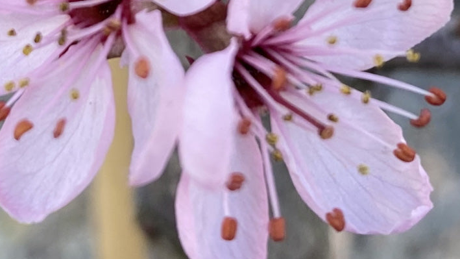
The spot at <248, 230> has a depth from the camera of 9.0 cm.
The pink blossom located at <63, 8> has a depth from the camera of 9.5 cm.
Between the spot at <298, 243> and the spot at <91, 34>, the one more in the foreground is the spot at <91, 34>.
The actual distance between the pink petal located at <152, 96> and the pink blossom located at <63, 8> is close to 1.3 cm.
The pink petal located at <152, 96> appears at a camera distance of 8.7 cm.
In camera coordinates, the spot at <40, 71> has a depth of 9.3 cm.
